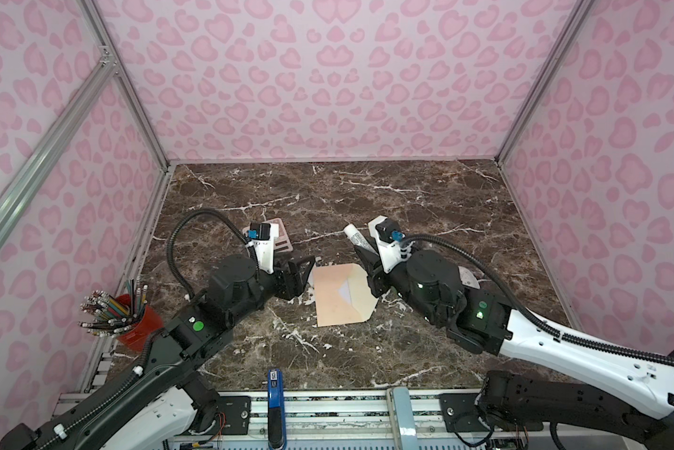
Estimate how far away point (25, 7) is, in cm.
69.5
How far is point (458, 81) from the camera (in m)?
1.044
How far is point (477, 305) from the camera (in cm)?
52.4
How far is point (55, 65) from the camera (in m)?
0.778
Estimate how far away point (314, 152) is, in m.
1.249
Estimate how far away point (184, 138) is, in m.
1.198
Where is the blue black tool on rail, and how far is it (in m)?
(275, 381), 0.756 m
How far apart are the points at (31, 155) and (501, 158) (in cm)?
133.3
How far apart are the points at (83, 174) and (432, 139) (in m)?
1.039
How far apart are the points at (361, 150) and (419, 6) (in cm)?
48.8
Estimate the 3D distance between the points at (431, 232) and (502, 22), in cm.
58.8
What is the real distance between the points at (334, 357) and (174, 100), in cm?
85.9
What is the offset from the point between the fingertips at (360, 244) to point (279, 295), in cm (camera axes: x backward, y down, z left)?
5.0, 8.7, 15.7
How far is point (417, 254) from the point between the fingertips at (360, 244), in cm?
18.7
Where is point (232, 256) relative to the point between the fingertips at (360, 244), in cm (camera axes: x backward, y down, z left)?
13.7, -0.1, 22.4
